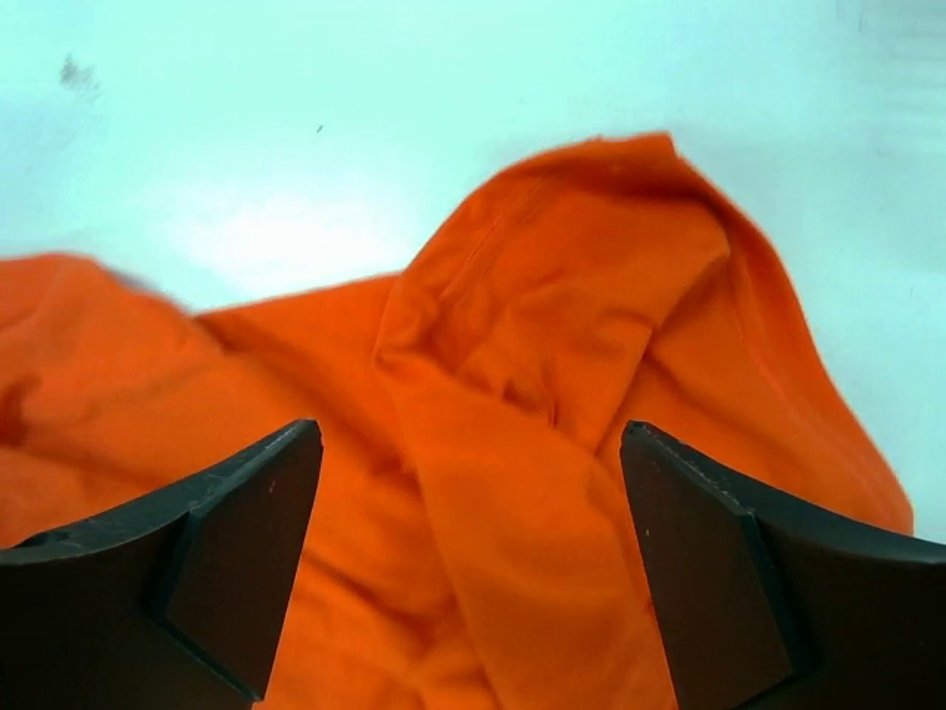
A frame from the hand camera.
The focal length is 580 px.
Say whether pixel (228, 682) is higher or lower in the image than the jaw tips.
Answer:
Lower.
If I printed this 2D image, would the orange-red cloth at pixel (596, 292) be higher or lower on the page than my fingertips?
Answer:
Higher.
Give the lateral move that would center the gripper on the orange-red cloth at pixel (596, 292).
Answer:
5 centimeters to the right.
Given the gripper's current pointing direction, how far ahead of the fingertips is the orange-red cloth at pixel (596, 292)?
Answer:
Approximately 8 centimeters.
